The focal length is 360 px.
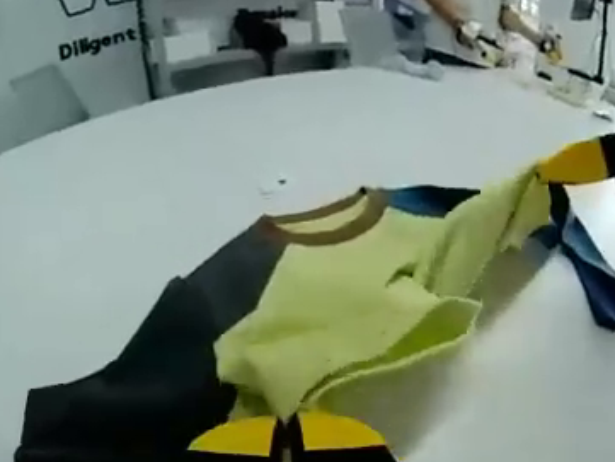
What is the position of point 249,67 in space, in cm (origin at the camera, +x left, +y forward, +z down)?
(36.3, 217.4, -107.3)

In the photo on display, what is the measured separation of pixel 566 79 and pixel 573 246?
5.894 feet

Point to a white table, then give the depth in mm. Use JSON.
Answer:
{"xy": [123, 210], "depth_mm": 398}

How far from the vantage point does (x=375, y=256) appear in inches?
12.41

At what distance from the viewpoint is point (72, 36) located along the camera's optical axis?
5.616 ft

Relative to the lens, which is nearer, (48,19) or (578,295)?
(578,295)

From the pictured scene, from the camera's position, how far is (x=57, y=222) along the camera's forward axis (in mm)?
381

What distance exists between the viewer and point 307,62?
2.506m

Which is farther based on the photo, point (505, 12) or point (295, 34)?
point (295, 34)

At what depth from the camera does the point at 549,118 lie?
788mm

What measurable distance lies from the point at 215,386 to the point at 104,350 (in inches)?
3.96

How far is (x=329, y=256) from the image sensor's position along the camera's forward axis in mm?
315

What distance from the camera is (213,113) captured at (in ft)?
2.301

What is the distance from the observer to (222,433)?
0.092m

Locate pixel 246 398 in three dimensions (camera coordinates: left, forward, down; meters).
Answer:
(0.036, 0.199, 0.100)

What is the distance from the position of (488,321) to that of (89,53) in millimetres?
2541

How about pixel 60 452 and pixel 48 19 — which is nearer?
pixel 60 452

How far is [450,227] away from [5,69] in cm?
252.6
